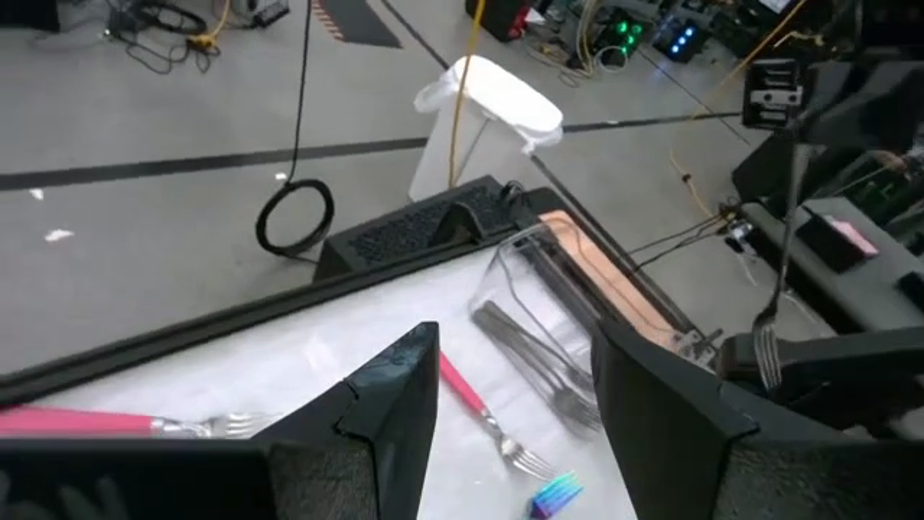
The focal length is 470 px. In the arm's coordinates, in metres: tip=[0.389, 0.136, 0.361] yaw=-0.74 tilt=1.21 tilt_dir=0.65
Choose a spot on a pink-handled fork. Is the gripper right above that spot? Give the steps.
Pink-handled fork: pixel (101, 422)
Going straight down, the gripper lands: below the image
Offset right in the image ≈ -0.153 m
Offset up in the image ≈ 0.110 m
Image right, in the arm's axes = (cos(yaw), sin(yaw)) = (cos(-0.74), sin(-0.74)) = (0.738, -0.674)
Image up, in the arm's axes = (-sin(yaw), cos(yaw)) = (0.674, 0.738)
Move = offset right · image right + offset up · image up = -0.153 · (0.738, -0.674) + 0.110 · (0.674, 0.738) = (-0.039, 0.184) m
Target = tip + move = (0.389, 0.136) + (-0.039, 0.184) = (0.350, 0.320) m
Length of the move = √((-0.039)² + 0.184²) = 0.188 m
Lined up (within 0.02 m)? 0.188 ≥ 0.02, so no
